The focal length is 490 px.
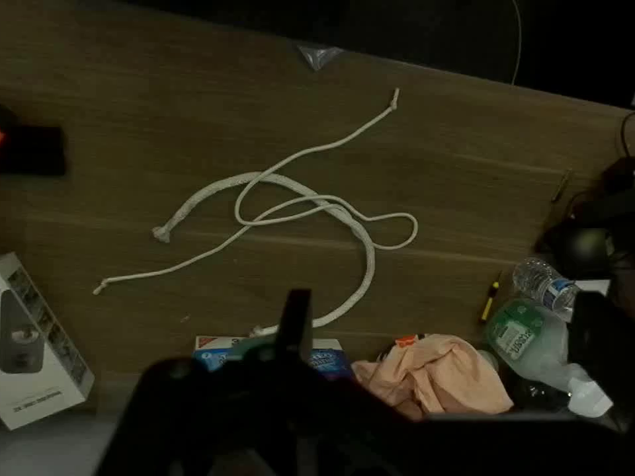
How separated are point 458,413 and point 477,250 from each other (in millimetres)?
271

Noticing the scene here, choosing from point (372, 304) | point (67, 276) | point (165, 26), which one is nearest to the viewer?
point (165, 26)

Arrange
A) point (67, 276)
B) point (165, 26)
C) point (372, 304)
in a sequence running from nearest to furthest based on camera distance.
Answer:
point (165, 26) → point (67, 276) → point (372, 304)

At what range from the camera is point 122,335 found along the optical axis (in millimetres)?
771

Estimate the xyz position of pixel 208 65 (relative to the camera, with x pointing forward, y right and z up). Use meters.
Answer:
(0.645, -0.141, 0.224)

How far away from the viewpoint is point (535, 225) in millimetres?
812

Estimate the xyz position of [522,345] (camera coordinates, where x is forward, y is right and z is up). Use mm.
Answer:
(770, 335, -176)

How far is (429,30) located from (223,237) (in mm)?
1013

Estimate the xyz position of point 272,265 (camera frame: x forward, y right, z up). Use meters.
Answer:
(0.774, -0.070, -0.044)

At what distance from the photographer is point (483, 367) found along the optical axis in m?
0.765

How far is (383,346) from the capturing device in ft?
2.820

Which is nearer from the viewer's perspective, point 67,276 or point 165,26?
point 165,26

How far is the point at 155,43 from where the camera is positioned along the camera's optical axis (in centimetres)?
62.6

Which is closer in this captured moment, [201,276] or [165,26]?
[165,26]

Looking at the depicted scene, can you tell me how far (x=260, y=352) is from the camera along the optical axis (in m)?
0.116

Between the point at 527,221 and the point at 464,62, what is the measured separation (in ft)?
2.677

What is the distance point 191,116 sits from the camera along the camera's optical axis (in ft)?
2.185

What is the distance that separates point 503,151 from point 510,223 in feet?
0.422

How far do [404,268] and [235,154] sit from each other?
330 millimetres

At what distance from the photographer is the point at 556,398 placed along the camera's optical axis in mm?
748

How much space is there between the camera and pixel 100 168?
2.209 ft

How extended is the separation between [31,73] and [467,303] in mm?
733

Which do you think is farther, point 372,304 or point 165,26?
point 372,304
